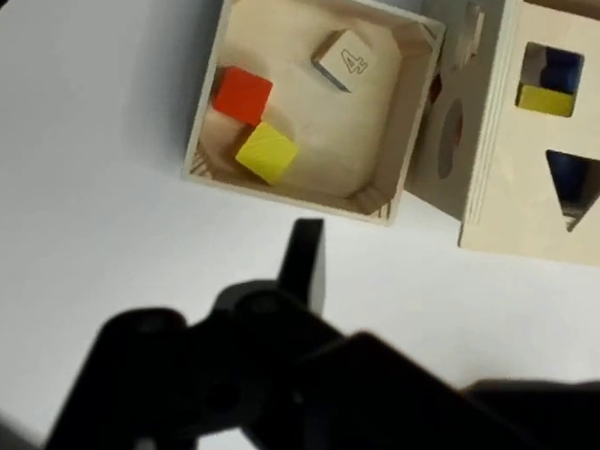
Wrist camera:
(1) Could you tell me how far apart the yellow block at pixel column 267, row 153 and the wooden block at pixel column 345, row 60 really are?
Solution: 7.9 cm
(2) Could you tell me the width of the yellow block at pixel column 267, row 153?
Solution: 3.2 cm
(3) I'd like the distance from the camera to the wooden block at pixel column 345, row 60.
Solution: 41.2 cm
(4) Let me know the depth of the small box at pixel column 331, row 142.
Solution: 44.8 cm
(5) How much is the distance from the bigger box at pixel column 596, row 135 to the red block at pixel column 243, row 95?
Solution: 21.3 cm
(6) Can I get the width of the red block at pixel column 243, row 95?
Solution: 3.2 cm
